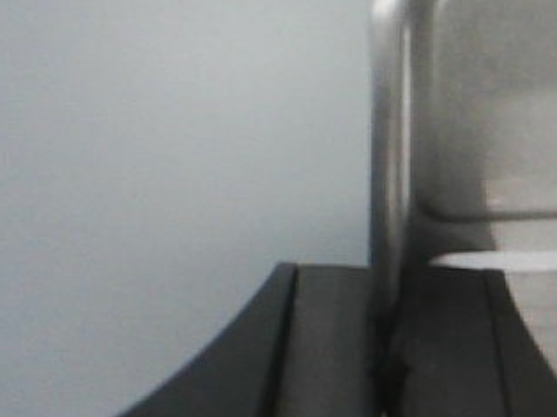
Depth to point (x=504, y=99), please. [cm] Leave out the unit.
14.4

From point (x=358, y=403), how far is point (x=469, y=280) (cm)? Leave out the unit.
2.9

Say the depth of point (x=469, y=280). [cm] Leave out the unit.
11.6

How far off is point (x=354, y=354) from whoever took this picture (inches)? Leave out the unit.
4.1

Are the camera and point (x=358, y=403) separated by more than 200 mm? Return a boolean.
False

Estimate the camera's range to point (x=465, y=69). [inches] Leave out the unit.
5.5

